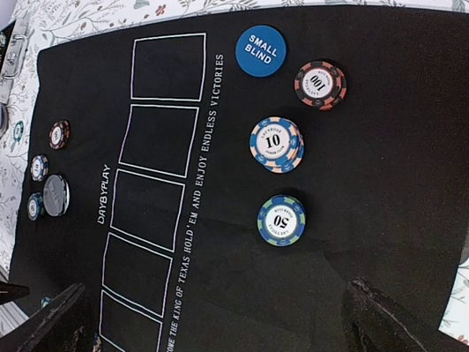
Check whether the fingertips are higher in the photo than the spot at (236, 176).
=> No.
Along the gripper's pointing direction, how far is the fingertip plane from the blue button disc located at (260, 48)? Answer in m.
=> The blue button disc located at (260, 48): 0.21 m.
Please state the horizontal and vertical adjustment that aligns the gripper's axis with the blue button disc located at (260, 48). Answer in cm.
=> The gripper should go 4 cm to the right and 6 cm up.
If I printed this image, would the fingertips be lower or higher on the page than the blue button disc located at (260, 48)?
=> In the image, the fingertips appear lower than the blue button disc located at (260, 48).
